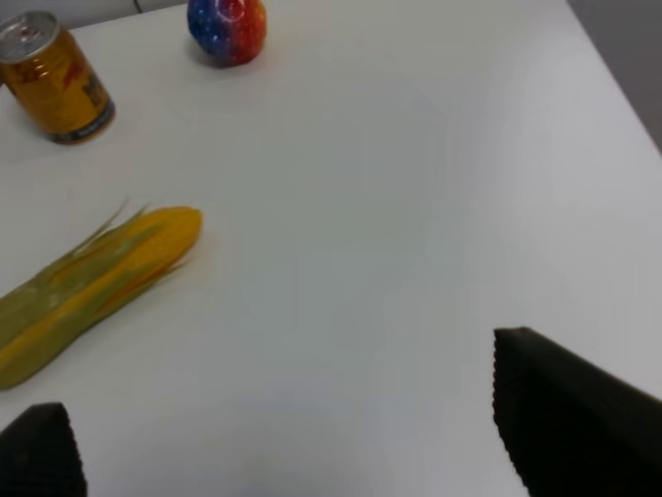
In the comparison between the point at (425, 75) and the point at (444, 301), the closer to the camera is the point at (444, 301).
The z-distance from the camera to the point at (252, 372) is 40.6 centimeters.
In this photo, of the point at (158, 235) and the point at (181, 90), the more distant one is the point at (181, 90).
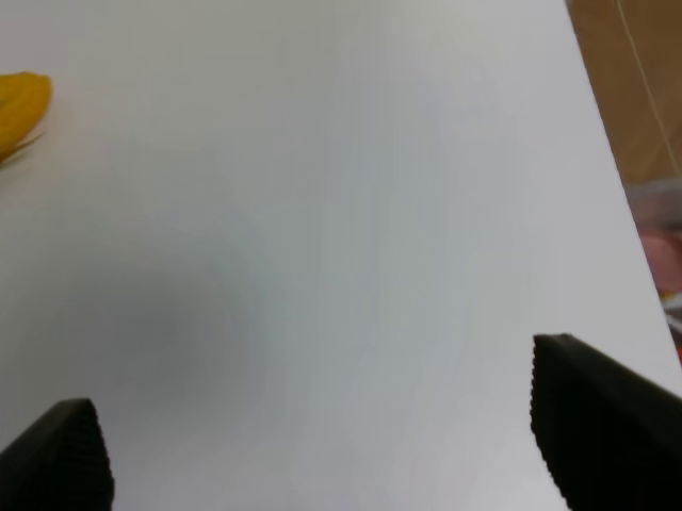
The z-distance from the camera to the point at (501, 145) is 41.9 centimeters.
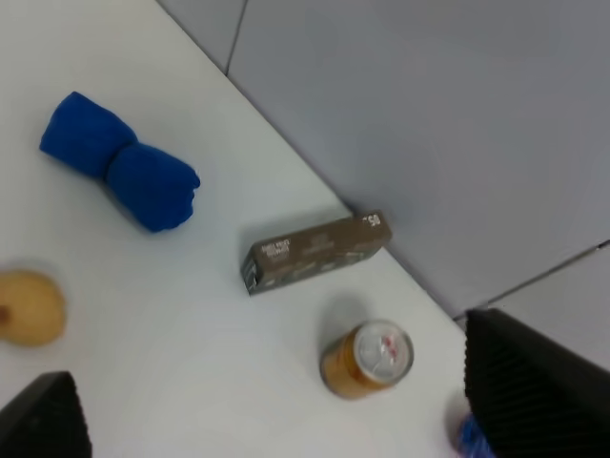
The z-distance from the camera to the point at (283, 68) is 63.9 centimeters.
